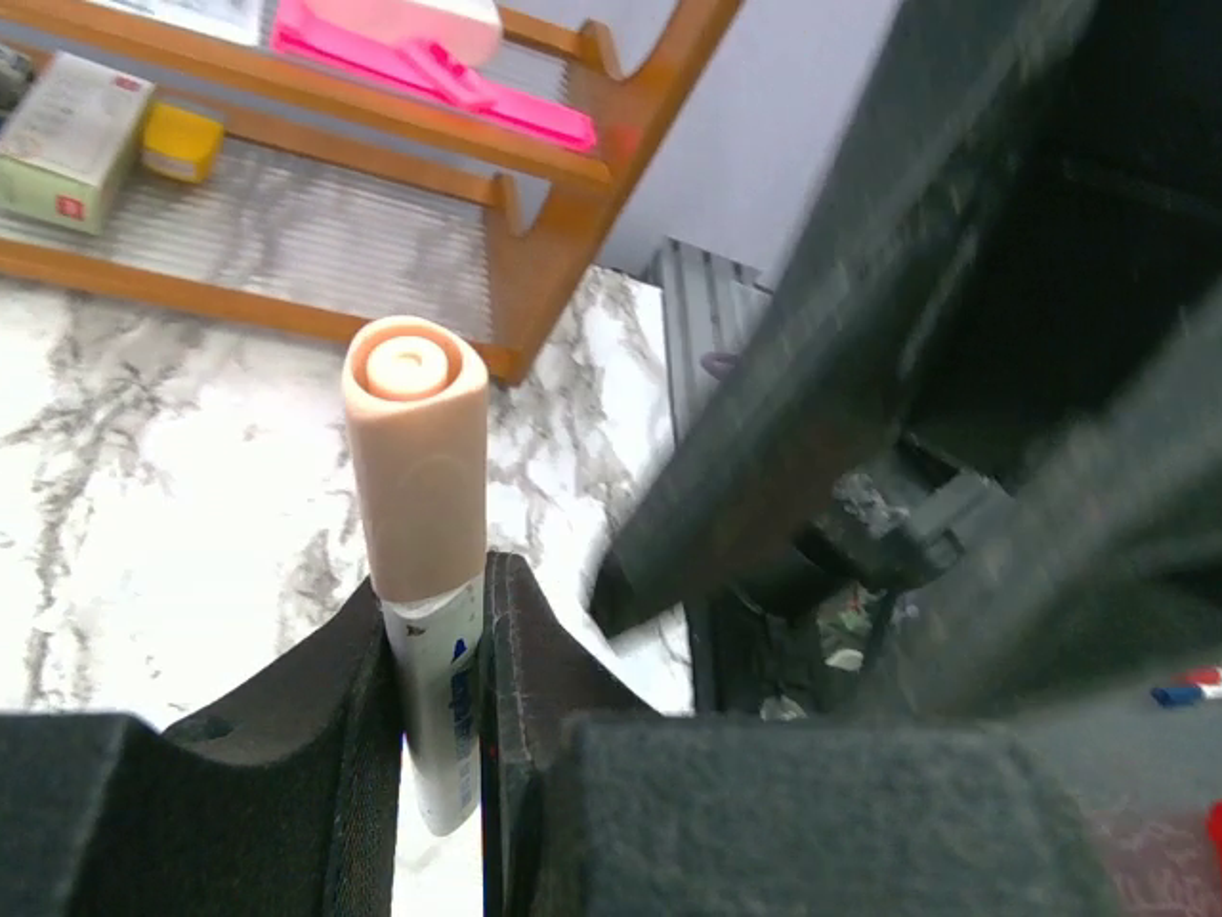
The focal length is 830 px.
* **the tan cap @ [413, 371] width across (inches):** 0.5
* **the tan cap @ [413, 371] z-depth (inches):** 2.7
